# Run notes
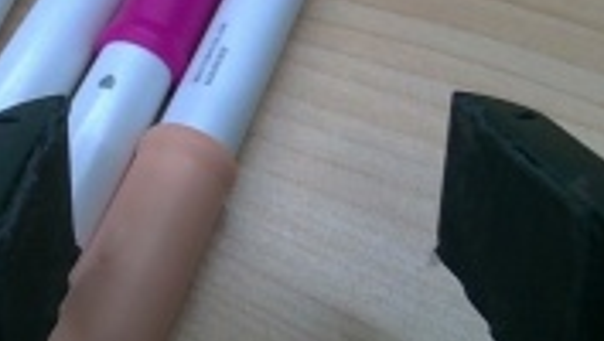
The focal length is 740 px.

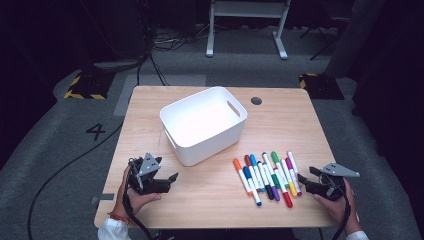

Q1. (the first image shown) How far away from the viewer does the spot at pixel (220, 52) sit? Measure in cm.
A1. 13.6 cm or so.

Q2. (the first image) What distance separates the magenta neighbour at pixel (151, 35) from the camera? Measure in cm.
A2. Around 13.4 cm.

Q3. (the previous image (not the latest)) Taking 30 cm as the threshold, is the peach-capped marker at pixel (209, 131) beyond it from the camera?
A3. no

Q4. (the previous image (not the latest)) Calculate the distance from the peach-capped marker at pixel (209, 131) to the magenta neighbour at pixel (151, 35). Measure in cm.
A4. roughly 2.2 cm

